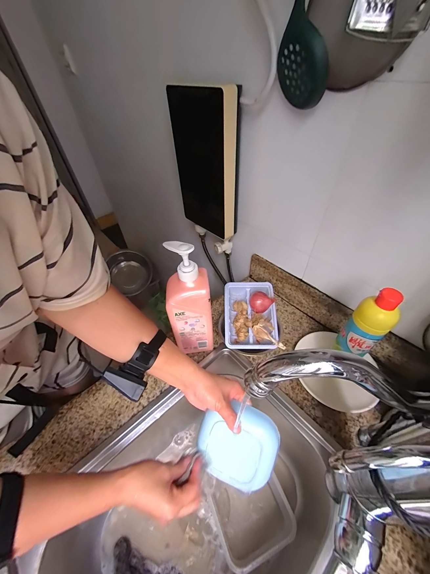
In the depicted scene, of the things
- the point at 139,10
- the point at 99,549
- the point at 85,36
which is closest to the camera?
the point at 99,549

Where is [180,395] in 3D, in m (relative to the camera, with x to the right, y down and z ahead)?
(-0.073, 0.226, 0.458)

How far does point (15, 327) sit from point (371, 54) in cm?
51.7

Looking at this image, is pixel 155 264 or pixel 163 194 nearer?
pixel 163 194

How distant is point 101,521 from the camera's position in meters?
0.441

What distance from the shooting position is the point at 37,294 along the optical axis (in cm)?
26.8

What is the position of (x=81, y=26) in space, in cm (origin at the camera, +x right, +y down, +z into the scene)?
(-51.0, -99.3, 83.7)

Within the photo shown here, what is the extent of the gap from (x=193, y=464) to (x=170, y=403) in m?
0.115

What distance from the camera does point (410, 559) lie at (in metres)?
0.301

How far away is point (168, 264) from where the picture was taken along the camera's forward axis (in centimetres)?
144.4

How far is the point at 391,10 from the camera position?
0.220 m

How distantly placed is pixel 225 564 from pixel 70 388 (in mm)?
505

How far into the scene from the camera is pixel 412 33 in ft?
0.730

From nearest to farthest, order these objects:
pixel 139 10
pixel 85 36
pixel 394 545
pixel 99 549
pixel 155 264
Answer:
pixel 394 545 < pixel 99 549 < pixel 139 10 < pixel 85 36 < pixel 155 264

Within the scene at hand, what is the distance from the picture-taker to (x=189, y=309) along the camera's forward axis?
401mm

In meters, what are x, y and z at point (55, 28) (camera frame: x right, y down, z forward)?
(-0.629, -1.021, 0.867)

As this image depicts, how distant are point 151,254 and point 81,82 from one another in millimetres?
880

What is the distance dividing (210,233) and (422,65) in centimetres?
56.6

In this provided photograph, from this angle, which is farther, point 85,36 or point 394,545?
point 85,36

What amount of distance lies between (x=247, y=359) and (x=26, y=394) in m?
0.432

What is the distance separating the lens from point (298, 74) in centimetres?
31.5

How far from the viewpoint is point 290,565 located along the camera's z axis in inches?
15.08

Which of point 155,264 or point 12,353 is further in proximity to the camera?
point 155,264
